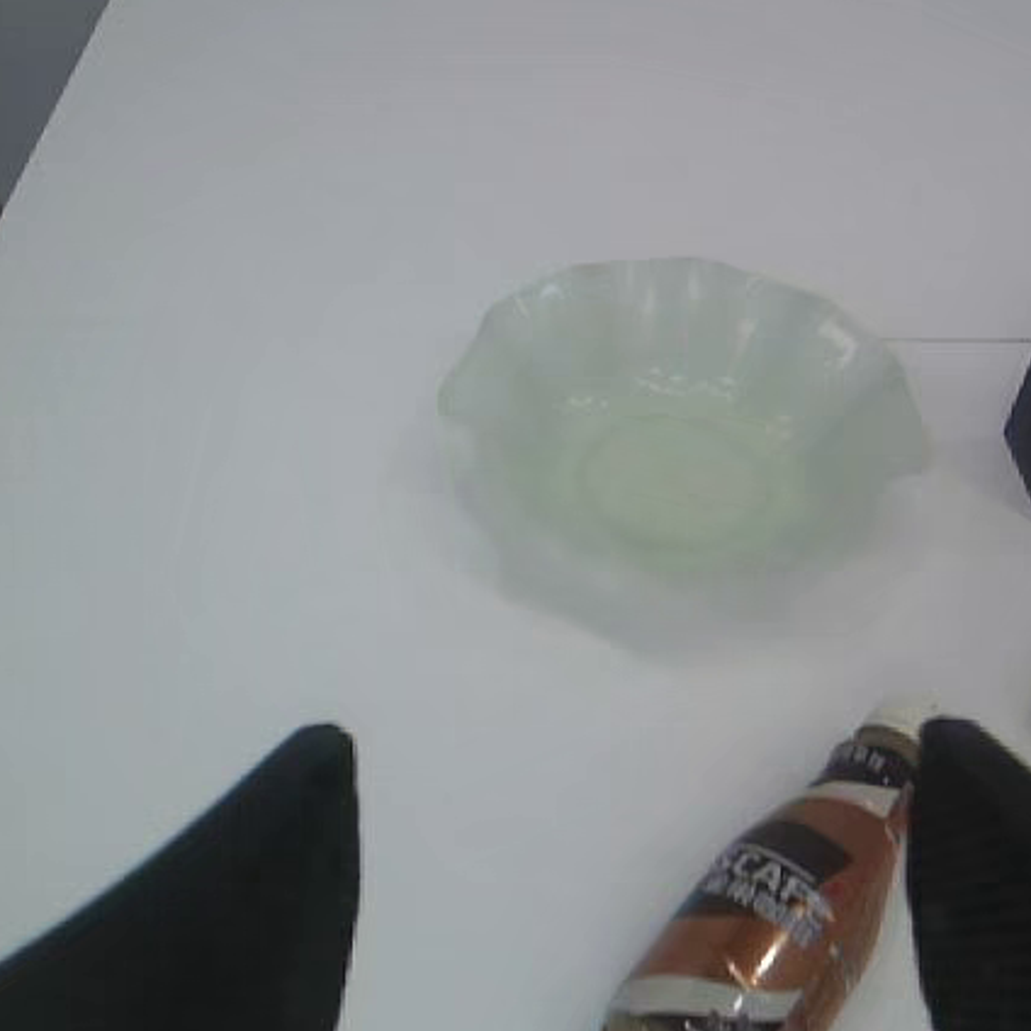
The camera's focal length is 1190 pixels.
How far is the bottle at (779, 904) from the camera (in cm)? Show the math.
Physical size ~ 5.5 cm
Endpoints: (712, 863), (867, 960)
Size in pixels = sqrt((867 - 712)**2 + (960 - 863)**2) = 183 px
Depth = focal length * physical size / size in pixels = 1190 * 5.5 / 183 = 35.8 cm
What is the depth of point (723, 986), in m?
0.35
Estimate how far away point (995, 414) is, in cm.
62.2
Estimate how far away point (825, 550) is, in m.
0.55
